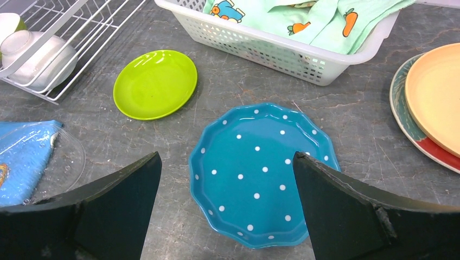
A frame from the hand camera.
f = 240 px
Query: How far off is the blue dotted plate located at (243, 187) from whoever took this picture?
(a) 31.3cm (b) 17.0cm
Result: a
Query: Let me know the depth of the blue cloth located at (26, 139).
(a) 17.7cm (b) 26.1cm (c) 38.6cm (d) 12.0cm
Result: c
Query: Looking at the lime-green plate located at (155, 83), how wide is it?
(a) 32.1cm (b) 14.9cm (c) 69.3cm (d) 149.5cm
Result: b
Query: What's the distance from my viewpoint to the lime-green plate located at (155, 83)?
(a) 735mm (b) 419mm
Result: b
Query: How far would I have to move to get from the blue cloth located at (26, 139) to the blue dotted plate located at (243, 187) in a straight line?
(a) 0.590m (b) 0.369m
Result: b
